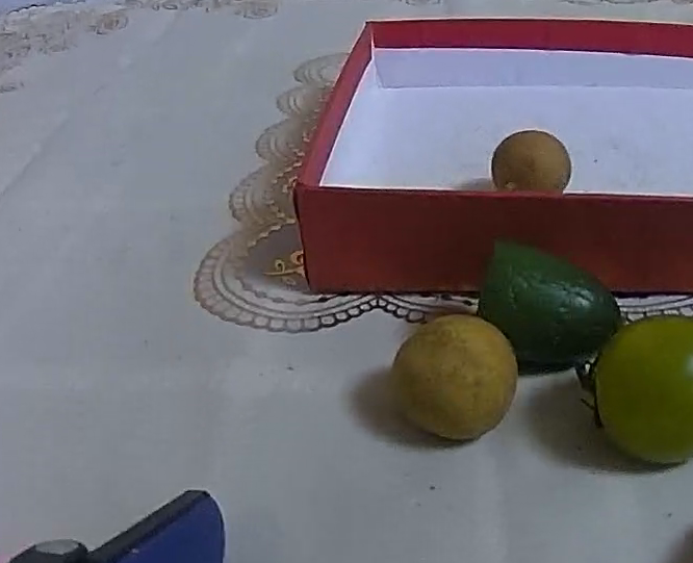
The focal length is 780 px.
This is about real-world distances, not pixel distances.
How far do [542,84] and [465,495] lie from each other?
0.253 m

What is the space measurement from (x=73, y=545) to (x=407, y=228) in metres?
0.131

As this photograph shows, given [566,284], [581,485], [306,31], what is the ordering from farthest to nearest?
[306,31], [566,284], [581,485]

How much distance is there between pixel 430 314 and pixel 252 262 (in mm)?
64

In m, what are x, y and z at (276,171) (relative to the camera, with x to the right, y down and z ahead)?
(-0.028, -0.043, 0.305)

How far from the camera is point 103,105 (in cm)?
40.6

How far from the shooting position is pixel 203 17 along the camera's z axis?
548 mm

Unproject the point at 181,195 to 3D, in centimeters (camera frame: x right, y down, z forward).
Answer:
(-6.4, -3.3, 29.5)

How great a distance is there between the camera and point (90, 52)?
1.673 feet

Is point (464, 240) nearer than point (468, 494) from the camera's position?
No

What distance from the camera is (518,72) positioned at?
1.168ft

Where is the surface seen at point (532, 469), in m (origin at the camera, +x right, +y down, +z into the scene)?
(0.039, 0.040, 0.160)

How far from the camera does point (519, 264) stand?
18.2 centimetres

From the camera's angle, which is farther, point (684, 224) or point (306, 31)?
point (306, 31)

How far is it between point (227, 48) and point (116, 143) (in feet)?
0.486

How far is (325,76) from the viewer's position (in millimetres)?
408

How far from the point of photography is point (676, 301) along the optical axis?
8.19 inches

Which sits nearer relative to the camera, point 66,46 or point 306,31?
point 306,31

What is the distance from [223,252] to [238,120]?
127mm

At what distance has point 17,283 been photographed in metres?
0.250

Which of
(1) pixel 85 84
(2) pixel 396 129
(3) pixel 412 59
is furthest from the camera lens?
(1) pixel 85 84

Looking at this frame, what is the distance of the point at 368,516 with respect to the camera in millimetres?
154

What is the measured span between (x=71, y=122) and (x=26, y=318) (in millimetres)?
190
